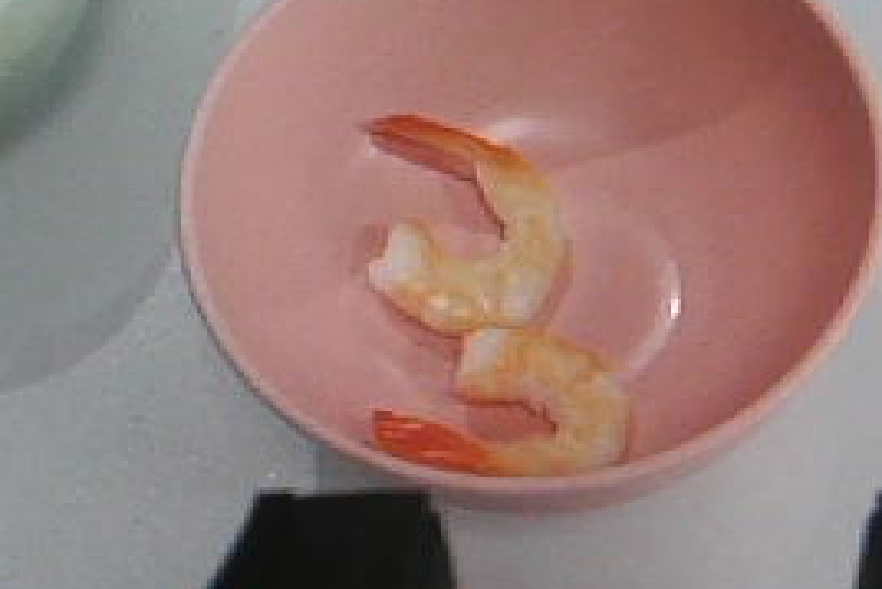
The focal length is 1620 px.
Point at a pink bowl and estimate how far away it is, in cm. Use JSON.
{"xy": [689, 106], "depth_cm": 35.8}
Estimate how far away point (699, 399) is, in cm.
32.8
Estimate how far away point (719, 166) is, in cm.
35.4
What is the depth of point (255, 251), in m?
0.318
